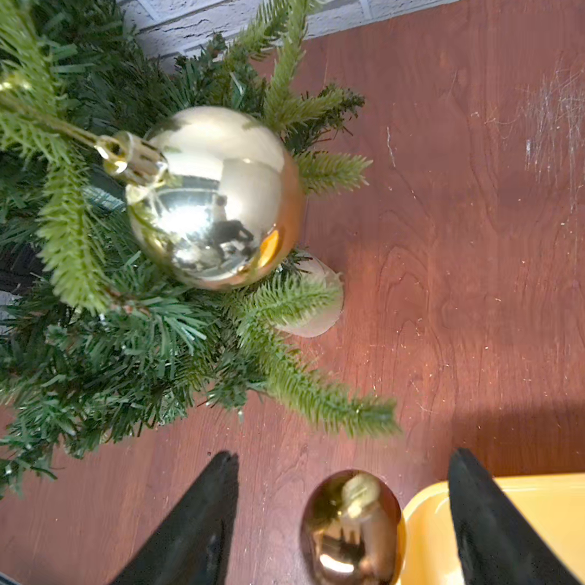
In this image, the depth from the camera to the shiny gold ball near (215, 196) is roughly 11 centimetres.
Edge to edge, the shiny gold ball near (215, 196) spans 5 centimetres.
